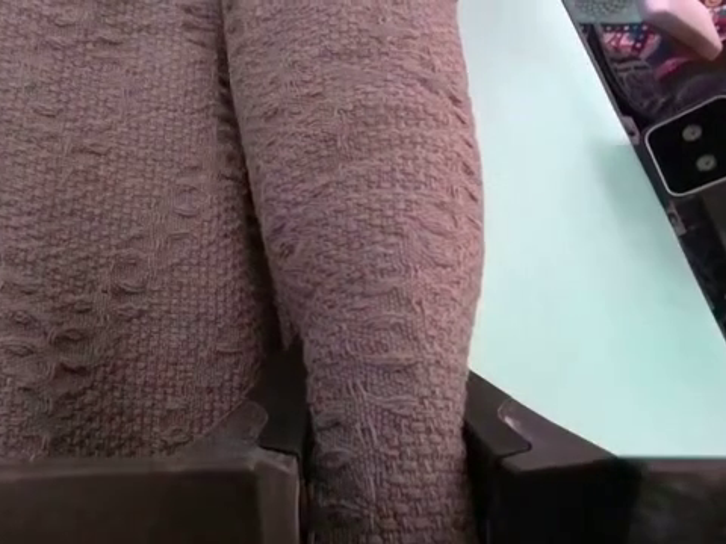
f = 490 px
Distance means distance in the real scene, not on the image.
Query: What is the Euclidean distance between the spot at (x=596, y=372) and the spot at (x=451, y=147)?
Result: 0.133 m
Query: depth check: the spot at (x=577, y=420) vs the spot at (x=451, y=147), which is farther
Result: the spot at (x=577, y=420)
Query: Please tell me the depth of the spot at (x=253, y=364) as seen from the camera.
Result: 0.109 m
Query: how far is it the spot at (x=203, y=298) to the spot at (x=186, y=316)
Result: 0.006 m
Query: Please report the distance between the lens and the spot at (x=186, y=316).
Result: 0.106 m
